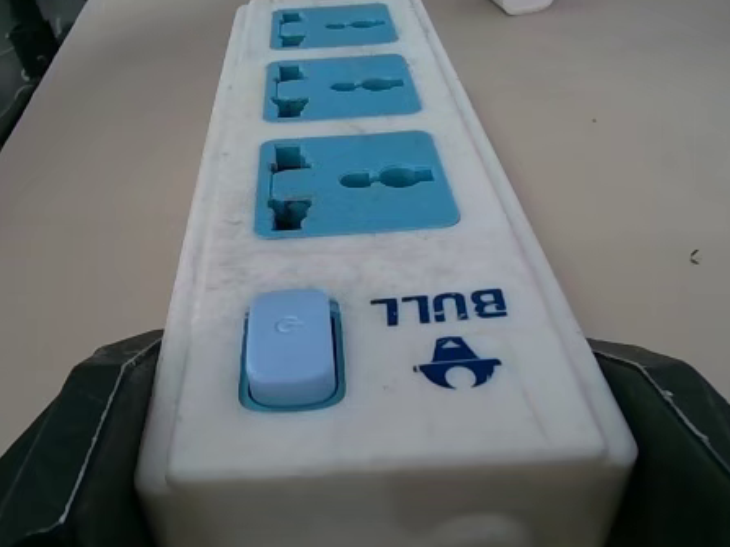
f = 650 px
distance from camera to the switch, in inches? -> 3.0 inches
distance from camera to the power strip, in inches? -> 2.9 inches
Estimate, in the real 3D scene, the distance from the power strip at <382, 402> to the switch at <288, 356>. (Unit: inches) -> 0.5 inches
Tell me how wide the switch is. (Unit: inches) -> 0.4 inches
